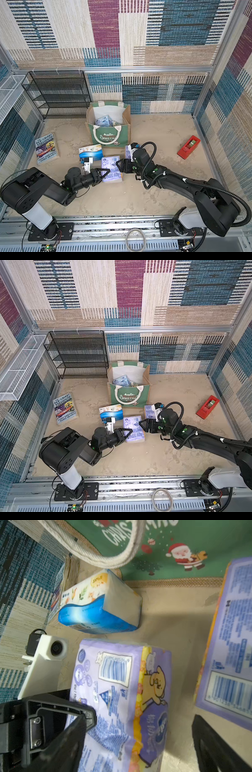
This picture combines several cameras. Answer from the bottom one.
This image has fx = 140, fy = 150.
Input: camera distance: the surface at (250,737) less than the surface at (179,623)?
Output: yes
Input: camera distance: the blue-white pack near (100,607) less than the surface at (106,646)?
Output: no
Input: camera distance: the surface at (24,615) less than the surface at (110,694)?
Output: no
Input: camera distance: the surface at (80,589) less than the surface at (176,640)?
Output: no
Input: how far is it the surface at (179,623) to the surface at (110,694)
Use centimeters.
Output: 14.3 centimetres
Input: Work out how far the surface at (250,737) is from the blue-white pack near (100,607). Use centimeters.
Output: 21.6 centimetres
